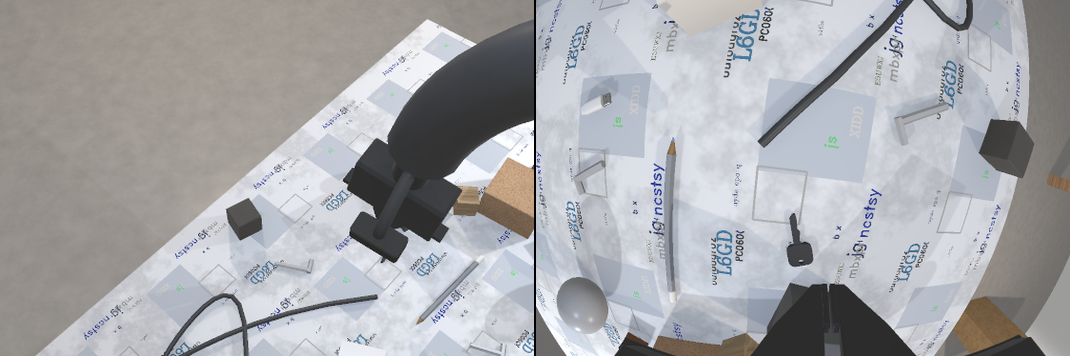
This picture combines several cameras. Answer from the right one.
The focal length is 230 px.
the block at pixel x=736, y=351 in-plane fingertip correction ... Left: 7.1 cm / down: 11.2 cm
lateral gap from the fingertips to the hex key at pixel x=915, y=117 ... Right: 6.4 cm
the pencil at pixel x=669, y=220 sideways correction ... Left: 10.5 cm
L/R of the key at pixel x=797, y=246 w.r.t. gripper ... Left
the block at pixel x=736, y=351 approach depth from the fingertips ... 3.5 cm
